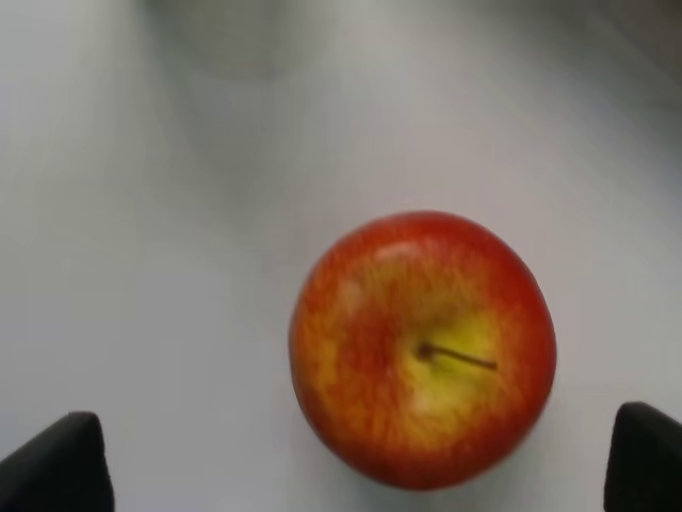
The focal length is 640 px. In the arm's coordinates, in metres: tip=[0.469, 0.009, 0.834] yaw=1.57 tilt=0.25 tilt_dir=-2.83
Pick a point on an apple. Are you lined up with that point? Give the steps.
Apple: at (423, 348)
Where the gripper would land: (370, 347)
Error right in the image ≈ 0.015 m
Error up in the image ≈ -0.002 m
Image right, in the arm's axes = (cos(yaw), sin(yaw)) = (cos(1.57), sin(1.57)) = (0.001, 1.000)
Image up, in the arm's axes = (-sin(yaw), cos(yaw)) = (-1.000, 0.001)
Move = error right × image right + error up × image up = 0.015 × (0.001, 1.000) + (-0.002) × (-1.000, 0.001) = (0.002, 0.015) m
Goal = tip + move = (0.469, 0.009) + (0.002, 0.015) = (0.471, 0.024) m
Length of the move = √(0.002² + 0.015²) = 0.015 m
Lined up (within 0.02 m)? 0.015 < 0.02, so yes
